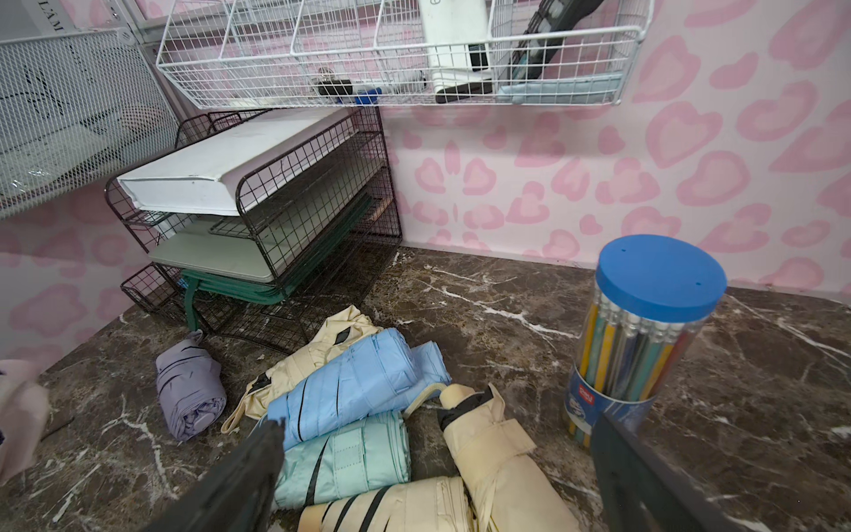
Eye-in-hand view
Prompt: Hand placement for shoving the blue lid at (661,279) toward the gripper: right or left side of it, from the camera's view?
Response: Right

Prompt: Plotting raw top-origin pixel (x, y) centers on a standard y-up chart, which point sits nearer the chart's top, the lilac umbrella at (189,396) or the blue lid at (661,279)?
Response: The lilac umbrella

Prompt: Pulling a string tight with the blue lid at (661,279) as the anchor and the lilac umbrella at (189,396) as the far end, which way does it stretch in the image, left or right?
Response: Left

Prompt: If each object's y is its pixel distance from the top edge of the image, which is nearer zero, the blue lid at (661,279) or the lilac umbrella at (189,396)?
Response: The blue lid

